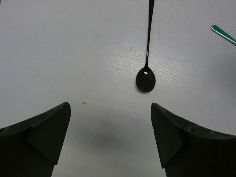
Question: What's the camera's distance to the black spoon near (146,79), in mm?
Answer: ~289 millimeters.

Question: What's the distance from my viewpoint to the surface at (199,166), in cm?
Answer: ~6.5 centimeters.

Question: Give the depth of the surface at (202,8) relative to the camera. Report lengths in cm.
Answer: ~29.3 centimeters.

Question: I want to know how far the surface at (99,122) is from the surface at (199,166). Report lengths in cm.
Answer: ~26.1 centimeters.

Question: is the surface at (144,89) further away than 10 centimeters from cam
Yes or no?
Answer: Yes.

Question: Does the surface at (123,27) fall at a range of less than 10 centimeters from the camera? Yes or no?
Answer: No.

